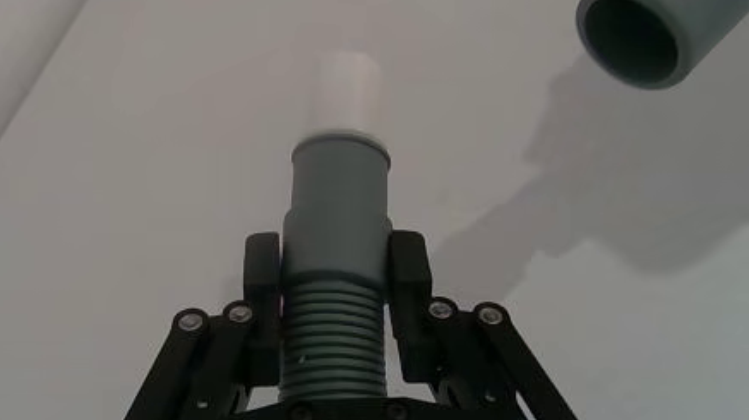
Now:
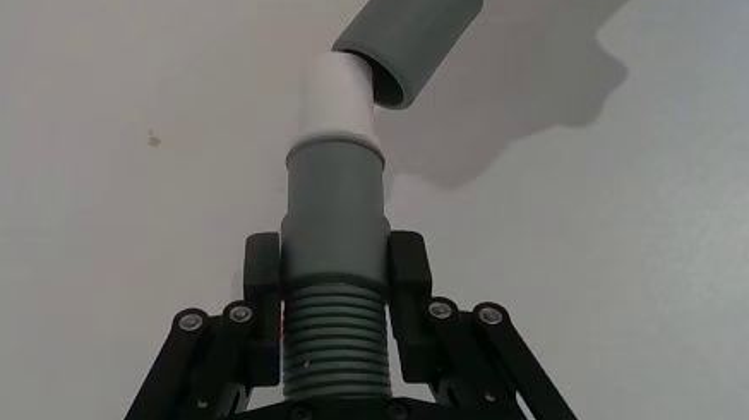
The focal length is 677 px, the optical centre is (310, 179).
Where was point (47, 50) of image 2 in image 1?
[225, 30]
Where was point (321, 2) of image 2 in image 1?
[504, 13]
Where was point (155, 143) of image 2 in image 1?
hidden
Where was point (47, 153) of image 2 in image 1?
[218, 131]
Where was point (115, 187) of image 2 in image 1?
[282, 174]
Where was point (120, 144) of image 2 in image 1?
[290, 132]
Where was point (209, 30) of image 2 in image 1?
[386, 28]
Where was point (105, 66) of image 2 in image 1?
[280, 52]
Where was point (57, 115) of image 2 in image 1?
[230, 95]
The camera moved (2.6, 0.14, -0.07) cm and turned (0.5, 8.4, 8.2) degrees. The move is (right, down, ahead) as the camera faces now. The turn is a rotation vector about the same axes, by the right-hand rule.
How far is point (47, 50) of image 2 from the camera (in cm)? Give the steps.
In image 1: (225, 30)
Lens distortion: small
With the camera's turn undone = (225, 30) rotated by (-0.5, -8.4, -8.2) degrees = (101, 53)
Parallax in x = 101 - 47 = 54 px
Pixels from centre = 101 - 310 = -209 px
Depth = (focal length × move right - pixels from centre × move ahead) / parallax = (677 × 2.6 - (-209) × (-0.07)) / 54 = (1760.2 - 14.63) / 54 = 1745.57 / 54 = 32.3 cm
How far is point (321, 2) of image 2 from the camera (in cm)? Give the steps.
In image 1: (504, 13)
Lens distortion: small
With the camera's turn undone = (504, 13) rotated by (-0.5, -8.4, -8.2) degrees = (376, 6)
Parallax in x = 376 - 321 = 55 px
Pixels from centre = 376 - 310 = 66 px
Depth = (focal length × move right - pixels from centre × move ahead) / parallax = (677 × 2.6 - 66 × (-0.07)) / 55 = (1760.2 - (-4.62)) / 55 = 1764.82 / 55 = 32.1 cm
